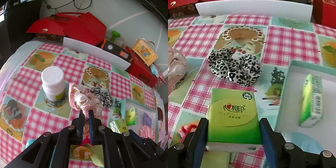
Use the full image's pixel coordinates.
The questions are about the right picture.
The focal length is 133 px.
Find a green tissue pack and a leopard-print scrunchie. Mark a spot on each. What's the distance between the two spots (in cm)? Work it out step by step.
Green tissue pack: pixel (234, 118), depth: about 11.2 cm
Leopard-print scrunchie: pixel (235, 67), depth: about 22.0 cm
Gap across the image: about 6.0 cm
Depth gap = 22.0 - 11.2 = 10.8 cm
Straight-line distance = sqrt(gap across the image^2 + depth gap^2) = sqrt(6.0^2 + 10.8^2) = 12.4 cm
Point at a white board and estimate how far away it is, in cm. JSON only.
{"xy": [255, 7], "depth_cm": 34.8}
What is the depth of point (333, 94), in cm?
17.9
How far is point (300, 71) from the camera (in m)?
0.206
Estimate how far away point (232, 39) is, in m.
0.294
